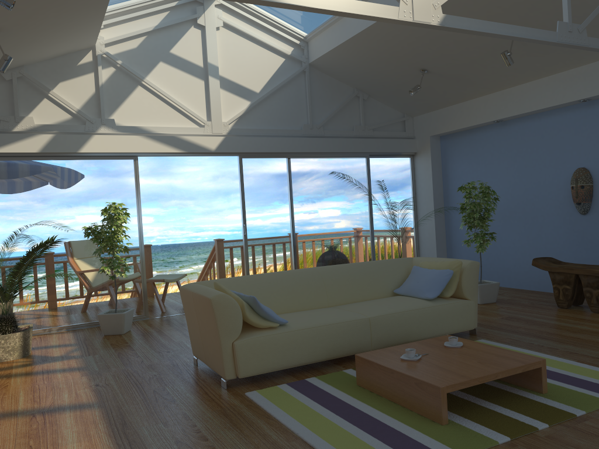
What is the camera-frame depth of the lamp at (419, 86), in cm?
660.0
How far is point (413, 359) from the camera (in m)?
3.185
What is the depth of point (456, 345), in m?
3.414
